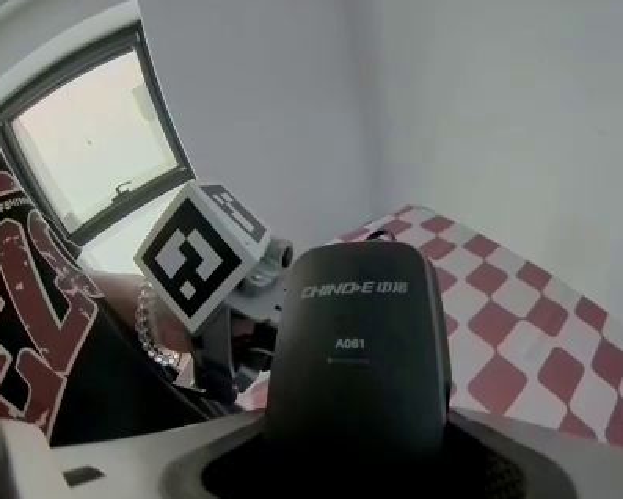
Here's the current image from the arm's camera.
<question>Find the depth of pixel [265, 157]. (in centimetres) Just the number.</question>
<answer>129</answer>
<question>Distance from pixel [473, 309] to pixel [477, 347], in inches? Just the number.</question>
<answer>3</answer>
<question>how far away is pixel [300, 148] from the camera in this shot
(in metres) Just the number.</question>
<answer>1.36</answer>
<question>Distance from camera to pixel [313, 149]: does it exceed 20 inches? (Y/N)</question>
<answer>Y</answer>
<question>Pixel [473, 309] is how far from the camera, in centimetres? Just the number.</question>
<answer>34</answer>
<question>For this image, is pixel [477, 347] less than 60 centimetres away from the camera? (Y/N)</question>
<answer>Y</answer>
